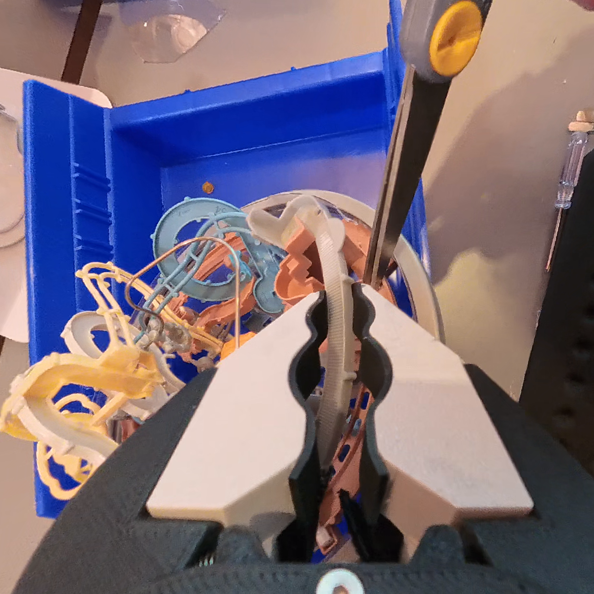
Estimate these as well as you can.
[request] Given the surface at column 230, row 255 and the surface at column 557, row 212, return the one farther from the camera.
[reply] The more distant is the surface at column 557, row 212.
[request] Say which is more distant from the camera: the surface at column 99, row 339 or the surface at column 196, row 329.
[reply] The surface at column 99, row 339 lies farther out.
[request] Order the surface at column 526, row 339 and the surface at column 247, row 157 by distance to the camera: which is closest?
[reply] The surface at column 526, row 339.
